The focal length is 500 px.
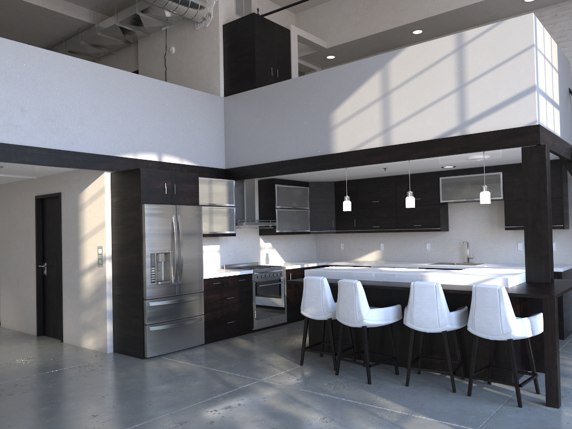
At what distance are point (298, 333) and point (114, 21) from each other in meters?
5.92

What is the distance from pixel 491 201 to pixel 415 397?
413cm

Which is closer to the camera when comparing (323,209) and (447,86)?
(447,86)

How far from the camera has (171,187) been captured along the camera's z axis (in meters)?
6.00

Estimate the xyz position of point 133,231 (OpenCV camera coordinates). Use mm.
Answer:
(-1777, 109, 5762)

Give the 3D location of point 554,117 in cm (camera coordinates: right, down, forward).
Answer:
(297, -116, 547)

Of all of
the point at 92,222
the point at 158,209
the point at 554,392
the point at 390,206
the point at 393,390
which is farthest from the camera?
the point at 390,206

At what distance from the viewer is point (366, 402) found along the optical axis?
4.06 meters

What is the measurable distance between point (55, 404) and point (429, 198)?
5.69 metres

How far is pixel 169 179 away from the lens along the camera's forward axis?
236 inches

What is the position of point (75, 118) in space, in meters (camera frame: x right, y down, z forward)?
(-2.44, -1.20, 5.73)

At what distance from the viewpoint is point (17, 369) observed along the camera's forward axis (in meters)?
5.33

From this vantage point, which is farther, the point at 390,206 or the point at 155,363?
the point at 390,206

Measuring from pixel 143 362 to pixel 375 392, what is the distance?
265 centimetres

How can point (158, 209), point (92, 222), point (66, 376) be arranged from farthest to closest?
point (92, 222) > point (158, 209) > point (66, 376)

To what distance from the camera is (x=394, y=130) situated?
5768 mm

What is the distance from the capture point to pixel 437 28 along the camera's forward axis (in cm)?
792

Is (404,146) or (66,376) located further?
(404,146)

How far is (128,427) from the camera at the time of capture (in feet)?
11.9

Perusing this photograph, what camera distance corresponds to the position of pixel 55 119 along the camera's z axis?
555 cm

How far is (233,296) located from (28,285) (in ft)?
10.3

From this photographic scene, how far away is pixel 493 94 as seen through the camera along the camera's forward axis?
5.07 m

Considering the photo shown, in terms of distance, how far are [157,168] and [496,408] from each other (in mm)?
4819
